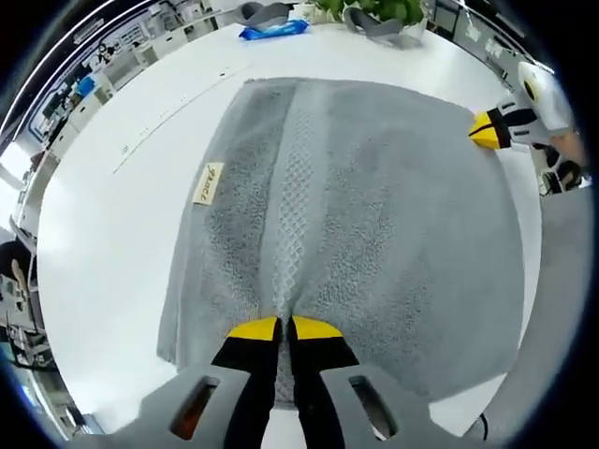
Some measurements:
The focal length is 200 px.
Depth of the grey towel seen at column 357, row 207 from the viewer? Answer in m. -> About 0.135 meters.
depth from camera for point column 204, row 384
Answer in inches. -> Around 1.8 inches.
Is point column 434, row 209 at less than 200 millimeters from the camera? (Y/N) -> Y
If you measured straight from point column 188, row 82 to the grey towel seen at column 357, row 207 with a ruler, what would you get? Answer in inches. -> Around 14.6 inches.
